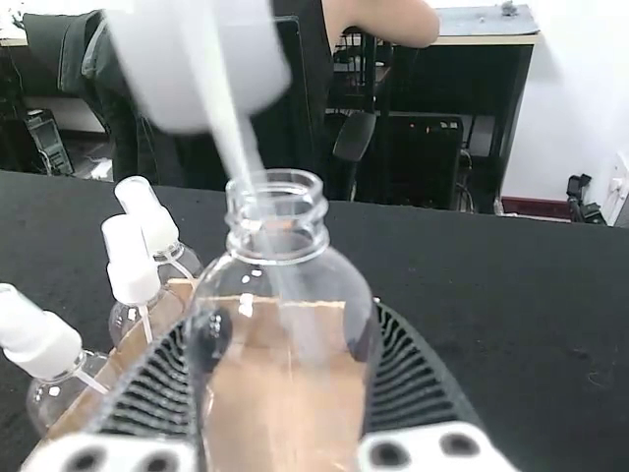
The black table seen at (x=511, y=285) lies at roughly 353 mm from the camera.
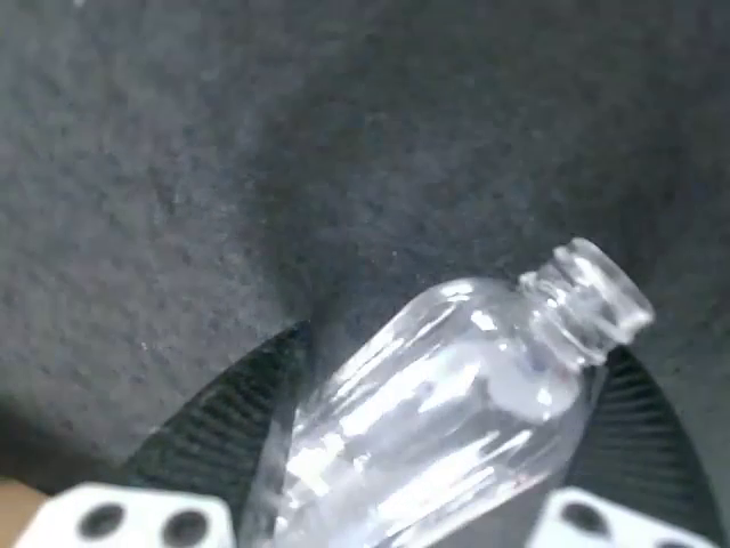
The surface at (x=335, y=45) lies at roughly 87 mm from the camera.
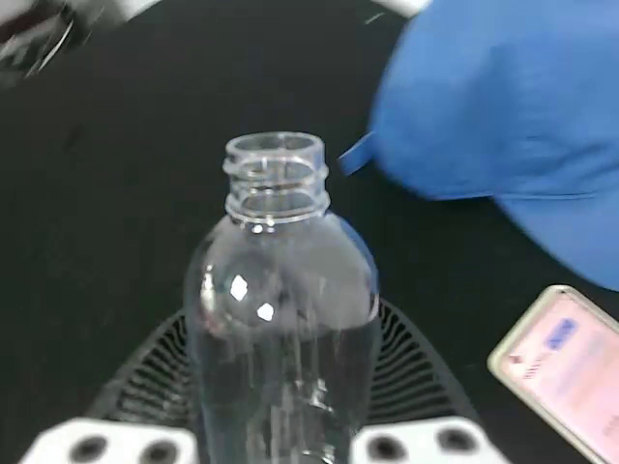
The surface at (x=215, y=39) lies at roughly 377 mm from the camera.
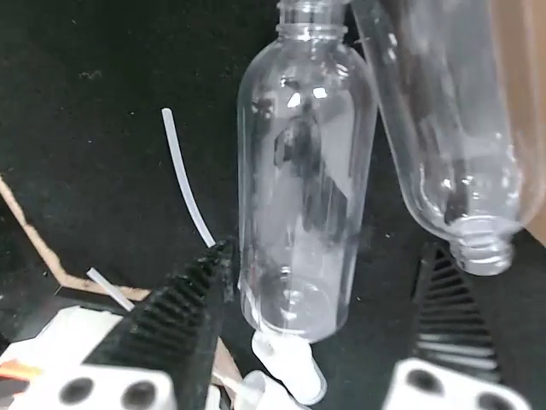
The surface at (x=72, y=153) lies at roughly 160 mm from the camera.
